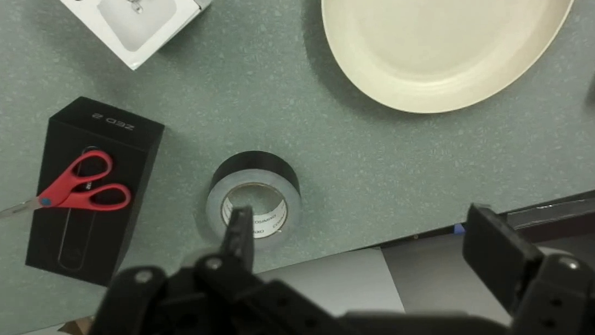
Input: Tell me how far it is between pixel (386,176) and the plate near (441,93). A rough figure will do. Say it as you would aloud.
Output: Five inches
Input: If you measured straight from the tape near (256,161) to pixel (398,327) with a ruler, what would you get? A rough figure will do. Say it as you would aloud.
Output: Fifteen inches
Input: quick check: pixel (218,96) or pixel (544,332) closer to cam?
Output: Pixel (544,332)
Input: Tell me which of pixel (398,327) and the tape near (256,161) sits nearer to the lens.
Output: Pixel (398,327)
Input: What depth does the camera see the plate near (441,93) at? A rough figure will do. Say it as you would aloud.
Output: Eighteen inches
